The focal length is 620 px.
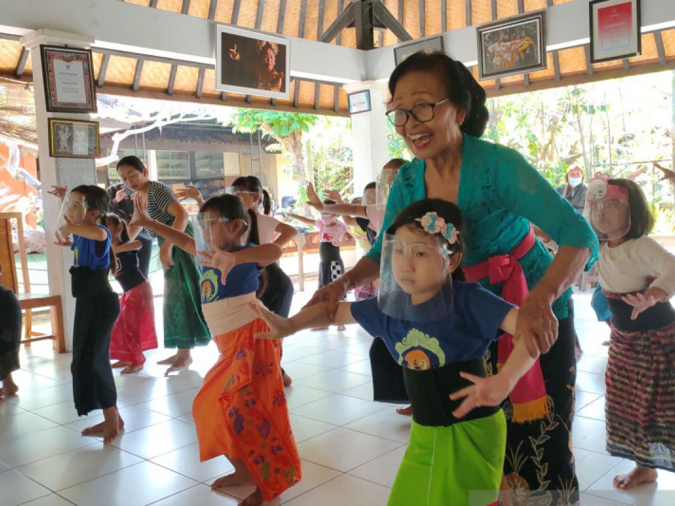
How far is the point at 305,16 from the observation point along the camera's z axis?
26.4 feet

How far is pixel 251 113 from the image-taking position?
39.9 ft

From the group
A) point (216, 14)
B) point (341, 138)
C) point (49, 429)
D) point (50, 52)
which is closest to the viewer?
point (49, 429)

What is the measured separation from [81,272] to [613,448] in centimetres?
265

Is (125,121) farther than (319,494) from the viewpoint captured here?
Yes

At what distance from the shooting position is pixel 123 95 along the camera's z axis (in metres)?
6.91

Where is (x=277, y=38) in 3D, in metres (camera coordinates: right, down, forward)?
(-0.67, -2.40, 7.00)

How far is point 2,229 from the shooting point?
5.61m

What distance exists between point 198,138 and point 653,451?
40.3ft

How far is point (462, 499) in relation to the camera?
1453 millimetres

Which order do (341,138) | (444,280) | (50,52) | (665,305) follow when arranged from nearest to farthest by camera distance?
1. (444,280)
2. (665,305)
3. (50,52)
4. (341,138)

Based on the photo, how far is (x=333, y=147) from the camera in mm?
15203

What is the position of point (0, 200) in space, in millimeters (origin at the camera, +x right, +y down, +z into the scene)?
(-5222, -809, 9773)

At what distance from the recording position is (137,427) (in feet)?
11.4

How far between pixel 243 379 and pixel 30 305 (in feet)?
11.8

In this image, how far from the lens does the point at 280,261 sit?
37.4 feet

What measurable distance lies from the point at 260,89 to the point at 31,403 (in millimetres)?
4262

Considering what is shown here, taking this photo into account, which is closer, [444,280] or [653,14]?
[444,280]

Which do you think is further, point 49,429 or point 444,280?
point 49,429

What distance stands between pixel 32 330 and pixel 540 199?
649 centimetres

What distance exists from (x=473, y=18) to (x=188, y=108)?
7007 mm

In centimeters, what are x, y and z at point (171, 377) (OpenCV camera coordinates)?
(-120, 90, 452)

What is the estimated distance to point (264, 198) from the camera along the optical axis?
14.3ft
